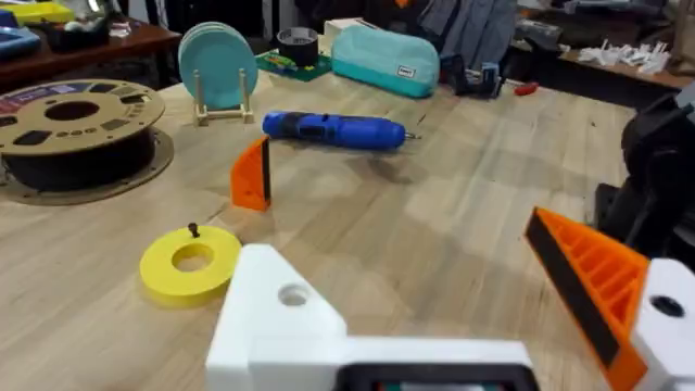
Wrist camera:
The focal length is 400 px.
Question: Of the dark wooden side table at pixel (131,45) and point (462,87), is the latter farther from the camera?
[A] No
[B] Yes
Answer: [A]

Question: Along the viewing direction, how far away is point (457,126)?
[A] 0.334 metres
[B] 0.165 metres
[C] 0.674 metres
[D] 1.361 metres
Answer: [C]

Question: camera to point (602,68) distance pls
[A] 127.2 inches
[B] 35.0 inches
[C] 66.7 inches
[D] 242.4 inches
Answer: [C]

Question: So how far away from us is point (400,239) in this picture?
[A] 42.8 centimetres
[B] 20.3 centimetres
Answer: [A]

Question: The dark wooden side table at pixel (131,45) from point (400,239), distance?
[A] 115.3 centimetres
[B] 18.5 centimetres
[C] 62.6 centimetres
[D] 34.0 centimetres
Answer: [A]

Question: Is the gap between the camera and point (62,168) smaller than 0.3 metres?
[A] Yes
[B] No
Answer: [B]

